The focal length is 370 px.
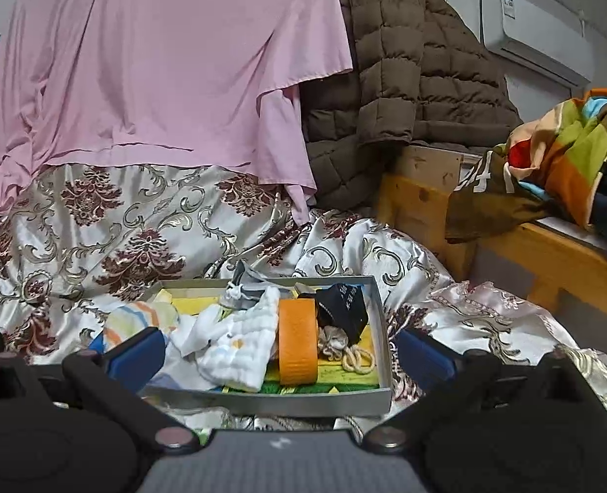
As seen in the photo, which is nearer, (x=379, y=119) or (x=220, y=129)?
(x=379, y=119)

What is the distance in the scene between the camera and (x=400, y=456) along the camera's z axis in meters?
0.05

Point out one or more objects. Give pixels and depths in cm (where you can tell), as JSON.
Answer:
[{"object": "white quilted cloth", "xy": [240, 346], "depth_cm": 37.9}, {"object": "brown quilted jacket", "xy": [401, 82], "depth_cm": 68.0}, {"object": "coiled cord", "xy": [344, 346]}, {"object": "black cloth", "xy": [344, 306], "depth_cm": 40.7}, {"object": "striped cloth", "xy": [137, 320]}, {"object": "grey sock", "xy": [250, 288], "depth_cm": 43.1}]

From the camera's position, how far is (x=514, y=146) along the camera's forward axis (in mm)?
460

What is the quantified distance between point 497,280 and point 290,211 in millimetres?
485

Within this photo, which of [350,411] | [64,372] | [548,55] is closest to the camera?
[64,372]

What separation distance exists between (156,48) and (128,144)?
0.38 meters

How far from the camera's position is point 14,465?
35 millimetres

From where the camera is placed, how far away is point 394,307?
476 millimetres

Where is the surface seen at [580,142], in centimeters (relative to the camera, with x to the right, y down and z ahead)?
(35.6, -12.9, 35.1)

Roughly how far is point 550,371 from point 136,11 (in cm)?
129.0

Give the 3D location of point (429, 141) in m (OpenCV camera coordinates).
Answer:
(0.287, -0.234, 0.766)

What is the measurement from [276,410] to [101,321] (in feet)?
1.11

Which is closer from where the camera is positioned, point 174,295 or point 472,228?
point 472,228

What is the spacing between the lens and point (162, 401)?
32.0 centimetres

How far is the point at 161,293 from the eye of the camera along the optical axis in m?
0.57

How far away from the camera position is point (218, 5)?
0.98m

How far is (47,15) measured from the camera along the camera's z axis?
0.83 m
